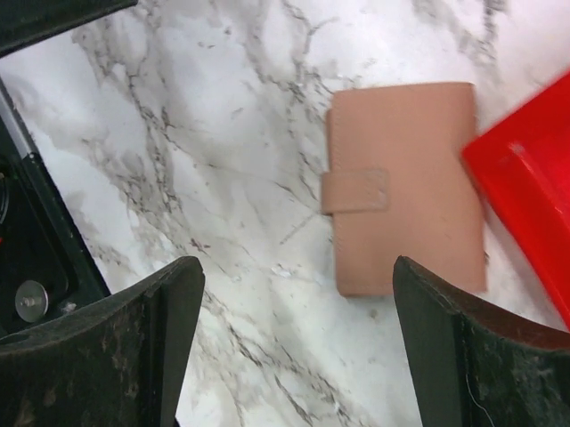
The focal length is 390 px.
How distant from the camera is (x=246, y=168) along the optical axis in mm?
242

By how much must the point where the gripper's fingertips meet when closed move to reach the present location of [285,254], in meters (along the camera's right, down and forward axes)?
(-0.004, 0.005, 0.082)

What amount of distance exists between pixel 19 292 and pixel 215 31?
23.2cm

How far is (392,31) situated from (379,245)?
12.3cm

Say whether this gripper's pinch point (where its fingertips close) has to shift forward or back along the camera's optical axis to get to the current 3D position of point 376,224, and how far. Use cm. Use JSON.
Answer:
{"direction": "forward", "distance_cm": 3.9}

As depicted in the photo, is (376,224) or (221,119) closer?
(376,224)

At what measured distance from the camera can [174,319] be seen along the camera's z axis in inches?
4.75

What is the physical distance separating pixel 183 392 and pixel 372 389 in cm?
12.1

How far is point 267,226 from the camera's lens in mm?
235

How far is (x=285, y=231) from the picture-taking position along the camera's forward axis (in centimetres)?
23.1

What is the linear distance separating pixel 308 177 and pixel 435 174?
74mm

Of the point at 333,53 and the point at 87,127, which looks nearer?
the point at 333,53

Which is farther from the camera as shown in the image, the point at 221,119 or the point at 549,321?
the point at 221,119

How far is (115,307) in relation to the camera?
0.312 ft

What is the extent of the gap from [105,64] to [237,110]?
0.112 m

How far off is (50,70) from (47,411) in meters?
0.304

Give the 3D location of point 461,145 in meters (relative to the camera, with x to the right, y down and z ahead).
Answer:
(0.086, -0.033, 0.182)

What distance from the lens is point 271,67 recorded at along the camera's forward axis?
0.784 feet

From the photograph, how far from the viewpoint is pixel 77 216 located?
0.932ft

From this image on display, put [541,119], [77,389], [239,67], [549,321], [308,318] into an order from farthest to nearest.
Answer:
[239,67], [308,318], [549,321], [541,119], [77,389]

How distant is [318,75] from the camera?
22.8 centimetres

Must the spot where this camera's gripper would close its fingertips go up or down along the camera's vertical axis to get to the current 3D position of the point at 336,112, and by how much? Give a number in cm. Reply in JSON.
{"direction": "up", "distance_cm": 7.2}

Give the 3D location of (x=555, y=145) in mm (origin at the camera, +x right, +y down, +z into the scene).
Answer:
(136, -34, 184)

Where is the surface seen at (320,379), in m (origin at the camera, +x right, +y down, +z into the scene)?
(0.020, 0.096, 0.221)

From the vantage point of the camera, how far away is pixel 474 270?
0.179 m

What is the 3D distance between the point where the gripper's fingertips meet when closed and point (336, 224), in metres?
0.051

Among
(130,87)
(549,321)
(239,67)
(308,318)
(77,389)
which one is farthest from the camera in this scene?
(130,87)
